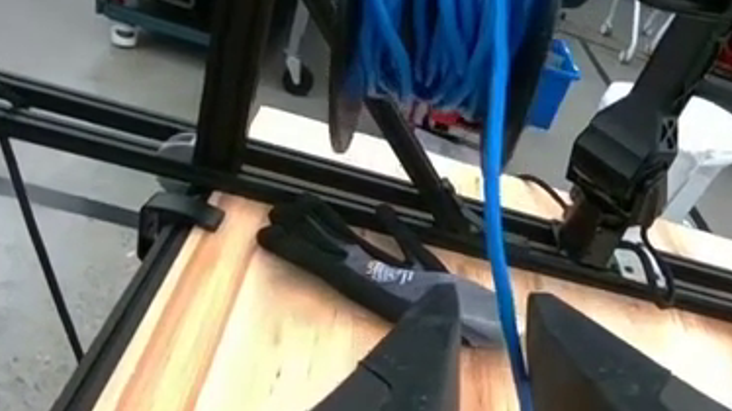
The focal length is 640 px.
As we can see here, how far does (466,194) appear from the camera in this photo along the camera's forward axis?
664 millimetres

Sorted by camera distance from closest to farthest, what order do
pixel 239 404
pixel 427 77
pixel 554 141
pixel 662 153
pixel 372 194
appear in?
pixel 427 77 → pixel 239 404 → pixel 662 153 → pixel 372 194 → pixel 554 141

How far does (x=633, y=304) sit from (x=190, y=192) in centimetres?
42.3

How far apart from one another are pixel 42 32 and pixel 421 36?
8.439 ft

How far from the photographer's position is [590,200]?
0.577 meters

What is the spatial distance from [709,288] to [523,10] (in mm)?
642

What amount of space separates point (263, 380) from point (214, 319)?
0.199 ft

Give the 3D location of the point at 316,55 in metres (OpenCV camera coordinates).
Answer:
(-0.188, -0.594, 2.554)

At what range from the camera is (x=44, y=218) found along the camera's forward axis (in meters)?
1.580

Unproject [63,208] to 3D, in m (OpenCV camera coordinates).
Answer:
(-0.726, 0.007, 1.622)

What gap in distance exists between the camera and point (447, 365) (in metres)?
0.075

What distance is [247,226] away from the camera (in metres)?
0.545

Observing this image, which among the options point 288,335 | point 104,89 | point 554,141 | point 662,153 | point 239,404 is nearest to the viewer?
point 239,404

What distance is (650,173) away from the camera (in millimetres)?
533

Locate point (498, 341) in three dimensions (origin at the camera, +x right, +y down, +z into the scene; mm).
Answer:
(104, 106, 484)

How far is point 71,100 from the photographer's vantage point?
1.986ft

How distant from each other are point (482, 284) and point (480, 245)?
0.078 meters

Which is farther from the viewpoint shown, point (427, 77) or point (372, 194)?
point (372, 194)

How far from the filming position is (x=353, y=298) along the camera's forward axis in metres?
0.500

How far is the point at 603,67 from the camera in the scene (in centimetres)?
381.4

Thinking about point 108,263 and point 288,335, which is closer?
point 288,335

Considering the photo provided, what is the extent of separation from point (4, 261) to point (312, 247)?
3.858ft

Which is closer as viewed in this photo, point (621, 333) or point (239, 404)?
point (239, 404)
